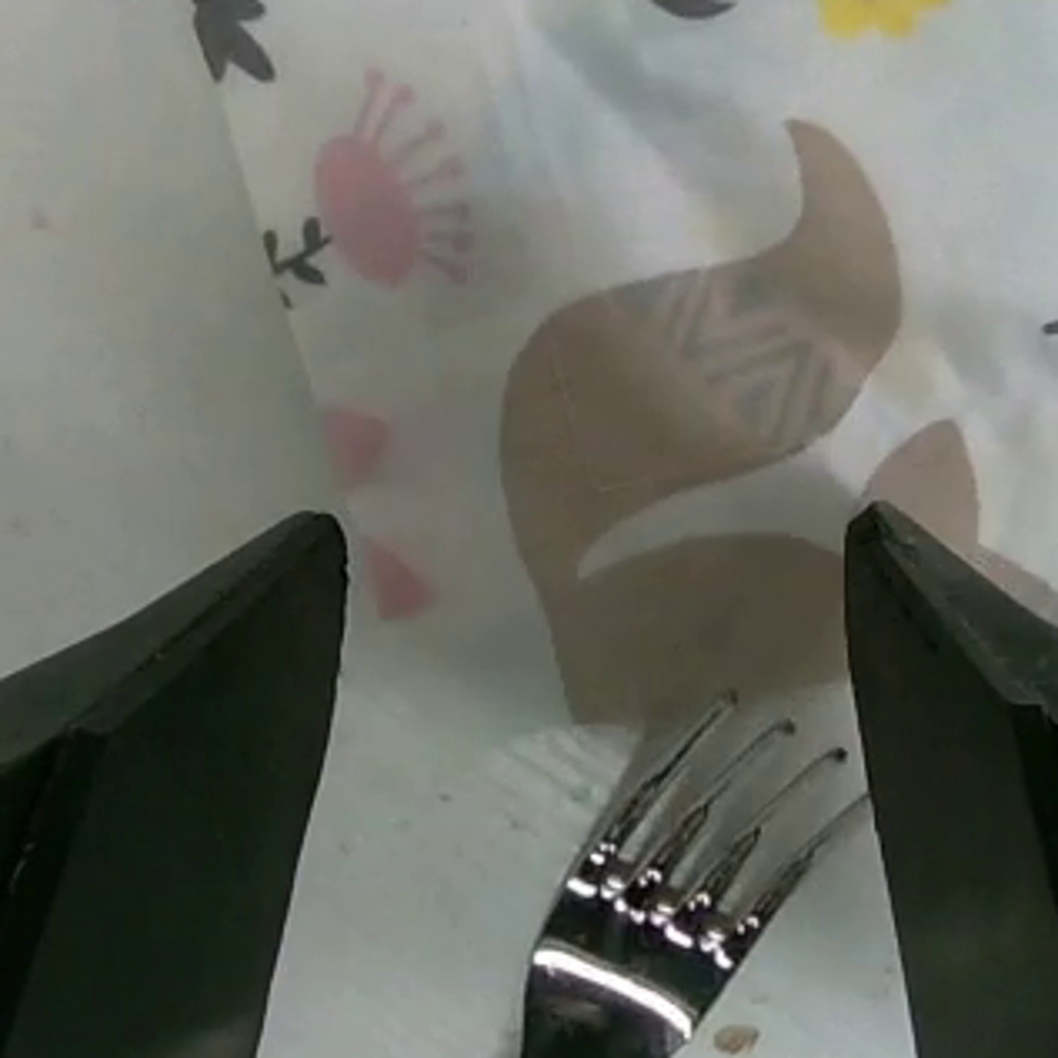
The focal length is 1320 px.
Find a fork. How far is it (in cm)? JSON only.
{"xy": [652, 919], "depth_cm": 16.7}
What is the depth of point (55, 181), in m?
0.160
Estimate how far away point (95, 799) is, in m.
0.081
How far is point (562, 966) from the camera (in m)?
0.170
